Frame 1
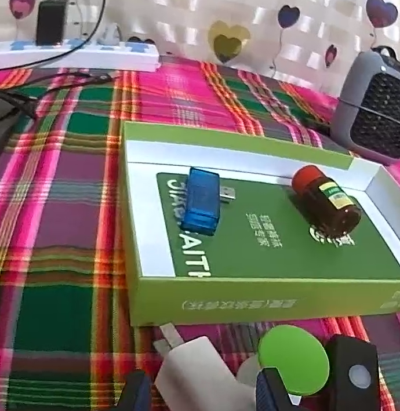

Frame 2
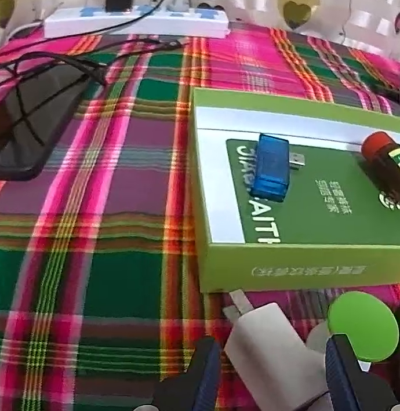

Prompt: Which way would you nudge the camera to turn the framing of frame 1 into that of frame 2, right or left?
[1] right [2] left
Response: 2

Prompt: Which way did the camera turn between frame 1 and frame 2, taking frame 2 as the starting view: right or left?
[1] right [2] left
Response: 1

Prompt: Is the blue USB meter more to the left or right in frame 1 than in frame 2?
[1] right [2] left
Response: 2

